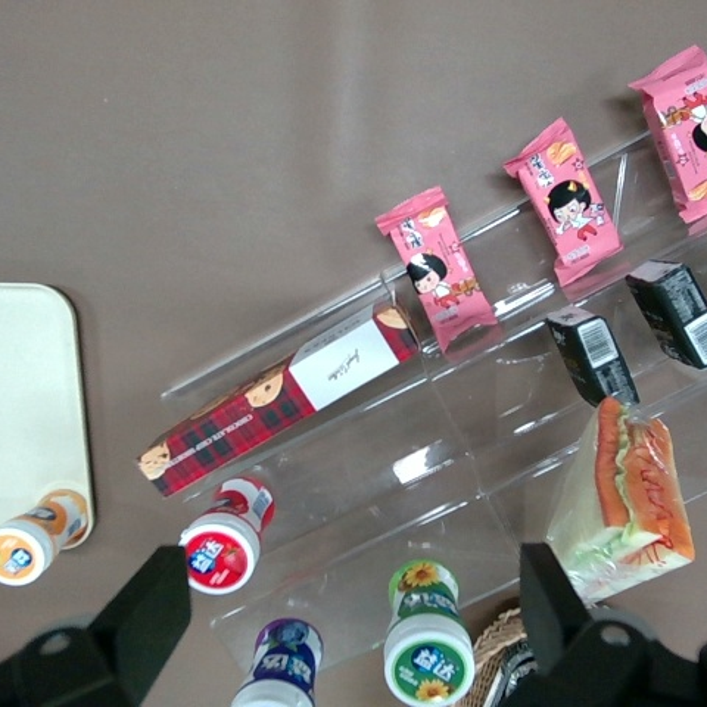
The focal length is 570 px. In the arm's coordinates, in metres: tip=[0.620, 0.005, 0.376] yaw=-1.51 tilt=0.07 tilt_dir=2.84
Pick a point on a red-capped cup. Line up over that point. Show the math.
Red-capped cup: pixel (221, 553)
Going straight down, the gripper lands at: (392, 355)
Gap right in the picture ≈ -0.119 m
Gap up in the picture ≈ -0.126 m
Picture right, in the arm's axes = (cos(yaw), sin(yaw)) = (cos(-1.51), sin(-1.51)) = (0.061, -0.998)
Picture up, in the arm's axes = (-sin(yaw), cos(yaw)) = (0.998, 0.061)
Move = gap right × picture right + gap up × picture up = -0.119 × (0.061, -0.998) + (-0.126) × (0.998, 0.061) = (-0.133, 0.111) m
Target = tip + move = (0.620, 0.005) + (-0.133, 0.111) = (0.487, 0.116) m
Distance to move = √((-0.133)² + 0.111²) = 0.173 m
Lined up before moving (within 0.02 m)? 0.173 ≥ 0.02, so no
